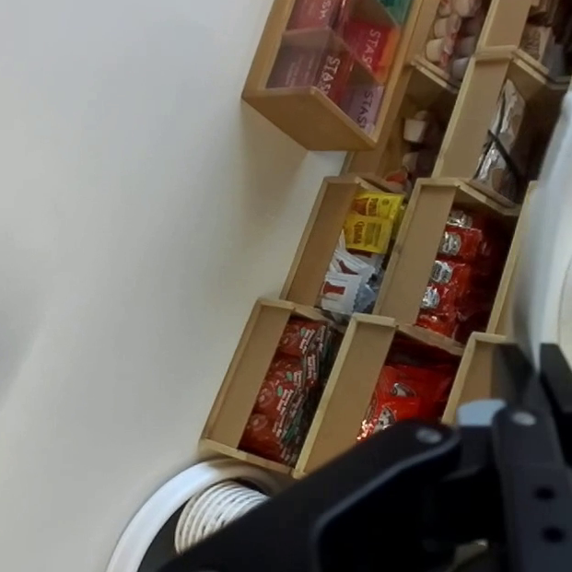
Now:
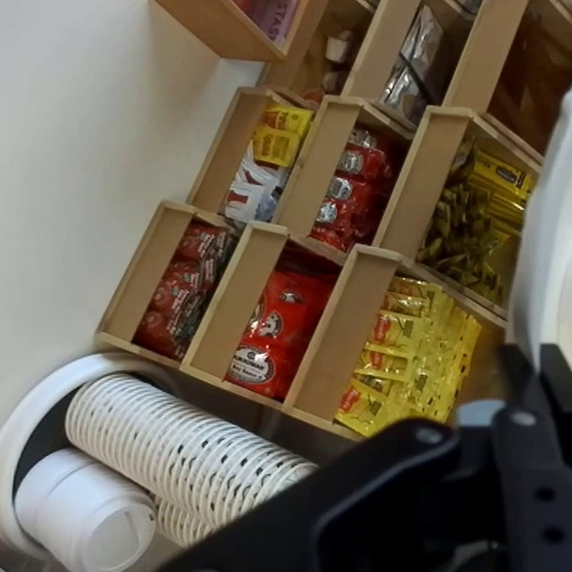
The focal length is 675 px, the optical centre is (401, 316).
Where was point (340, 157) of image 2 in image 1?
[440, 239]
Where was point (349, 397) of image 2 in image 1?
hidden
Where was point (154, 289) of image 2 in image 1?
[257, 391]
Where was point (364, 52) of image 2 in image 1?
[451, 131]
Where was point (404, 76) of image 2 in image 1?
[492, 151]
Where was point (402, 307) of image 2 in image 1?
hidden
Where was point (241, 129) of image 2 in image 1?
[331, 219]
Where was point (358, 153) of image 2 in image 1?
[456, 234]
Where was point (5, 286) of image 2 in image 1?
[115, 401]
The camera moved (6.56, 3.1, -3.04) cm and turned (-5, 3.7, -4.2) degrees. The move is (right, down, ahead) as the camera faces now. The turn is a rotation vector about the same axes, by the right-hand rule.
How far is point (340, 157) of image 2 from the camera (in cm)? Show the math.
Match in image 1: (440, 239)
Lens distortion: small
Without the rotation = (440, 239) rotated by (5, -3.7, 4.2) degrees = (404, 180)
Shift in x = 404 - 340 = 64 px
Pixels from centre = 404 - 401 = 3 px
Depth = (focal length * move right - pixels from centre * move ahead) / shift = (675 * 6.56 - 3 * (-3.04)) / 64 = (4428 - (-9.12)) / 64 = 4437.12 / 64 = 69.3 cm
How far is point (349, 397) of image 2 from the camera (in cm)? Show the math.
Match in image 1: hidden, so can't triangulate
Depth ≈ 57.9 cm
